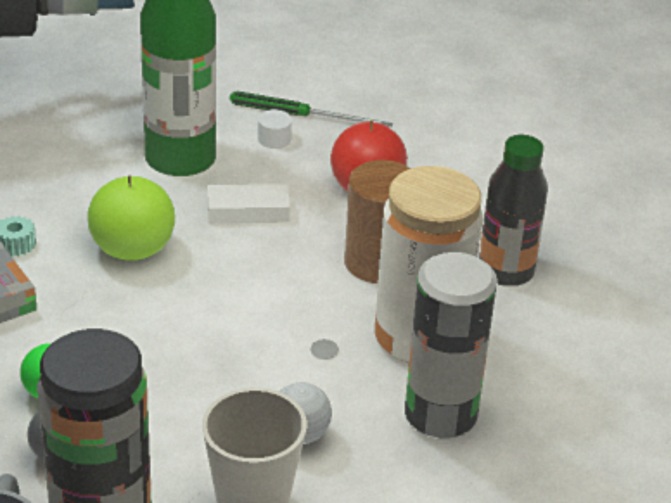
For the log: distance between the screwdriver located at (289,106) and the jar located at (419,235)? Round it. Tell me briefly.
I'd say 35 cm.
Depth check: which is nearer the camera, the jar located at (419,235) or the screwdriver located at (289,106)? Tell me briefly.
The jar, it seems.
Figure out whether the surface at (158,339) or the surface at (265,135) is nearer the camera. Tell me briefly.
The surface at (158,339) is in front.
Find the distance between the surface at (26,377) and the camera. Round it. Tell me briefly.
I'd say 110 cm.
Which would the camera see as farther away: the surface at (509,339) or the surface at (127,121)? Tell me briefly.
The surface at (127,121), by depth.
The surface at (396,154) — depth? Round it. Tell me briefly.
Depth: 129 cm.
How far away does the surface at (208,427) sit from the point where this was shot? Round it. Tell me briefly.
Its depth is about 101 cm.
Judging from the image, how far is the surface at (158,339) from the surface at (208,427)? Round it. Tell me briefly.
Around 18 cm.
